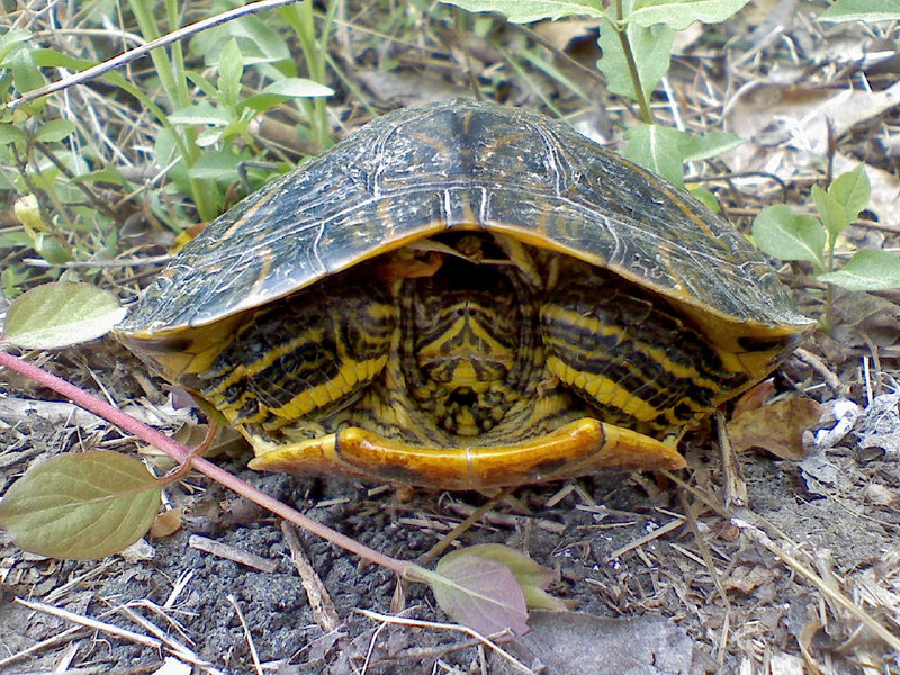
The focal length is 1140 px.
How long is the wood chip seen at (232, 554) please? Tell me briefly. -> I make the wood chip seen at (232, 554) about 0.8in.
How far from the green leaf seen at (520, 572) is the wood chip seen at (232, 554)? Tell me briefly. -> Around 2.5in.
